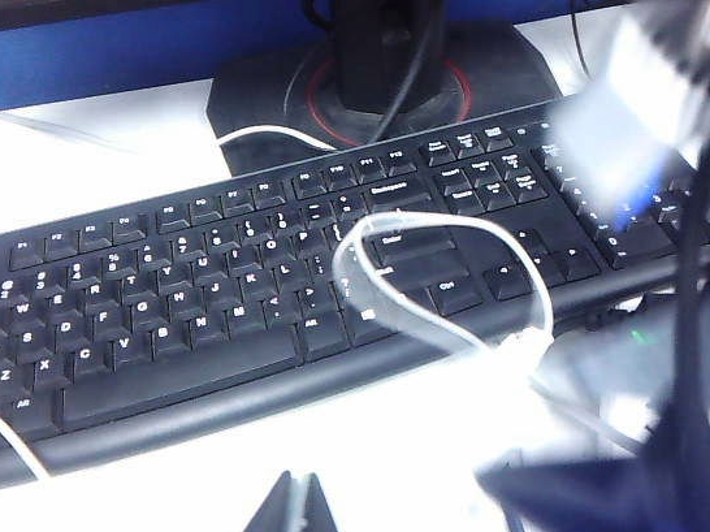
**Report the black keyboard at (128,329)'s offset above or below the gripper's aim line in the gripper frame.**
Down by 10.4 centimetres

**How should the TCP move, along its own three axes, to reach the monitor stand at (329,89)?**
Left by 1.5 centimetres; down by 3.7 centimetres; forward by 38.3 centimetres

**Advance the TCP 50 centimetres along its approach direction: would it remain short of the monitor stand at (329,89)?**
No

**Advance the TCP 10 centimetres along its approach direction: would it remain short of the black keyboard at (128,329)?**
Yes

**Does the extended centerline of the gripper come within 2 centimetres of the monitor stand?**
No

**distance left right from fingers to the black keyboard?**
Left by 10.8 centimetres

